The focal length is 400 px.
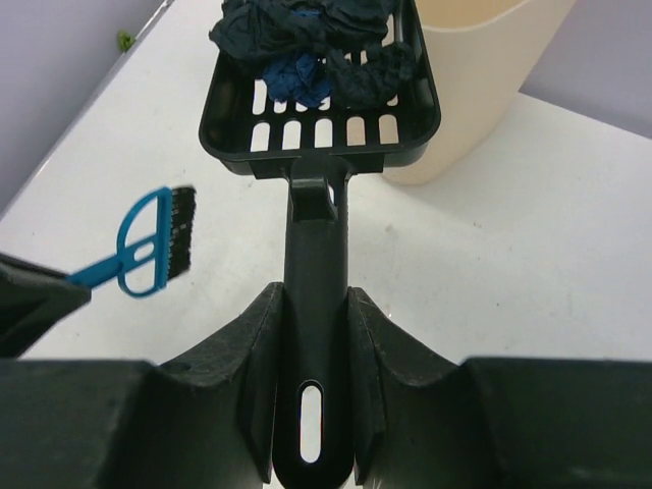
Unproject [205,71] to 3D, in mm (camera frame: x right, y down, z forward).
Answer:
(-177, -255, 594)

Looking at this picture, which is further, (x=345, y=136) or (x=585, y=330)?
(x=585, y=330)

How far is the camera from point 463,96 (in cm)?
33.6

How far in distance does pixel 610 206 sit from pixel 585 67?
168 mm

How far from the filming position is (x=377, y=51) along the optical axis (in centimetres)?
18.6

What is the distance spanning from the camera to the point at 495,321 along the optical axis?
44.9 centimetres

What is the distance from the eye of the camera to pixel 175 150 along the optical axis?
0.555 metres

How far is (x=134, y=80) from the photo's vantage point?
1.969 feet

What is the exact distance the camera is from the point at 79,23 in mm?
594

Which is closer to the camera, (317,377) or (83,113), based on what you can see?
(317,377)

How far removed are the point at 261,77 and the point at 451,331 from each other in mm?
355

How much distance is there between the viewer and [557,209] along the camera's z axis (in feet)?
1.585

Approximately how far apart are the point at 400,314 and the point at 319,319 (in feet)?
1.155

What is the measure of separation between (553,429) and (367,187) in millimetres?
491

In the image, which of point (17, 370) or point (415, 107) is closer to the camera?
point (17, 370)

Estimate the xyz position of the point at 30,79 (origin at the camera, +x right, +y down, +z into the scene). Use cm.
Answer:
(-41.7, -23.1, 56.2)

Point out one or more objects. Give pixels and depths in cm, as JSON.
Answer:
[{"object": "cream bin", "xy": [479, 71], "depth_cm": 30.9}, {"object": "black scoop", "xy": [318, 195], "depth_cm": 13.0}]

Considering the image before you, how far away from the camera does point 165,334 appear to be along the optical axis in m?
0.476
